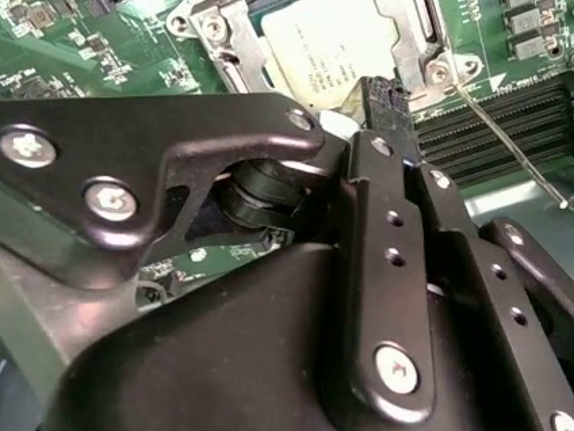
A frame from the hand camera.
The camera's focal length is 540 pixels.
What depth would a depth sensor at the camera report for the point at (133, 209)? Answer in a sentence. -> The distance from the camera to the point at (133, 209) comes out to 7.9 centimeters.
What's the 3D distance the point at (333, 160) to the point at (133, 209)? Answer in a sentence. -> Between the point at (333, 160) and the point at (133, 209), the distance is 5.6 centimeters.
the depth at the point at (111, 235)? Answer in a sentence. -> Measured from the camera, the point at (111, 235) is 7.4 centimeters away.
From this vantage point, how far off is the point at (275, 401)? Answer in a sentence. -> From the viewpoint of this photo, the point at (275, 401) is 6.6 centimeters away.
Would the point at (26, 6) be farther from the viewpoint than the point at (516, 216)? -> No
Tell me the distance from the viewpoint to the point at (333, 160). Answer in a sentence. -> From where the picture was taken, the point at (333, 160) is about 12.3 centimeters away.
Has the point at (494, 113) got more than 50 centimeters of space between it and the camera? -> No
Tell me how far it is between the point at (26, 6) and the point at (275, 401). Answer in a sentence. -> As the crow flies, the point at (26, 6) to the point at (275, 401) is 18.5 centimeters.
